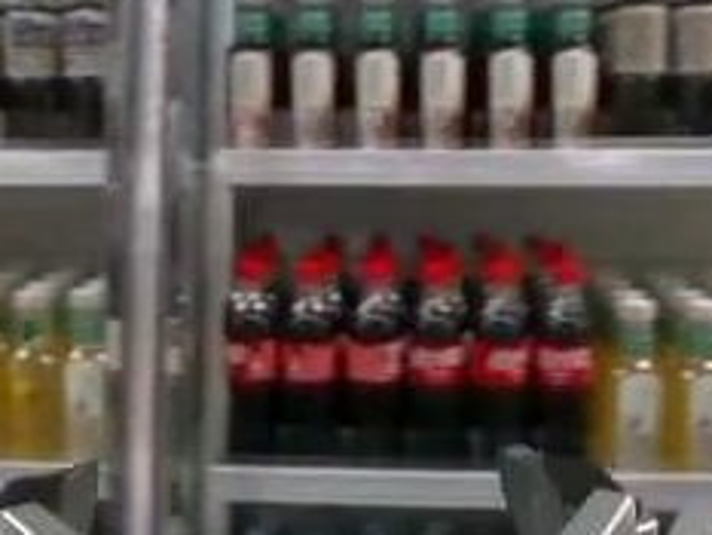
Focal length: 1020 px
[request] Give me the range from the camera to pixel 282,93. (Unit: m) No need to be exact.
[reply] 1.17 m.
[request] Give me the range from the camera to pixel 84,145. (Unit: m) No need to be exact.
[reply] 1.15 m.
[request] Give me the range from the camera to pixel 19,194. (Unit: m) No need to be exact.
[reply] 1.40 m.
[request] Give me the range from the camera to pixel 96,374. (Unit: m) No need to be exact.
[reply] 1.14 m.
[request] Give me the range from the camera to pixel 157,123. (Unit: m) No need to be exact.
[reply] 1.02 m.
